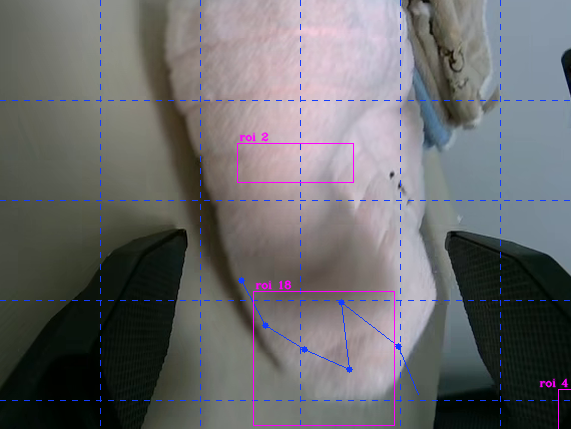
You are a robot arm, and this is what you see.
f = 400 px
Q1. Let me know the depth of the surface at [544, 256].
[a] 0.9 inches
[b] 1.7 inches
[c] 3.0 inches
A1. c

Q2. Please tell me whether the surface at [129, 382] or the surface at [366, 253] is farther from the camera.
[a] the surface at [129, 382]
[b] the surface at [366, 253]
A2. b

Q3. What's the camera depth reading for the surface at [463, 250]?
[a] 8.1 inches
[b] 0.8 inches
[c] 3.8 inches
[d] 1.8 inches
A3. c

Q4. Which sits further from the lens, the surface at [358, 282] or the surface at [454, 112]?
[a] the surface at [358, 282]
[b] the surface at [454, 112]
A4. b

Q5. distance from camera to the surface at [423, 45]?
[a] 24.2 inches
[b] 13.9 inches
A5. b

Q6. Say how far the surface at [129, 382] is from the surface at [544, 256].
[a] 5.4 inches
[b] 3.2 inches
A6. b

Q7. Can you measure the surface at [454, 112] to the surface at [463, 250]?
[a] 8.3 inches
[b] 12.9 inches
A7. b

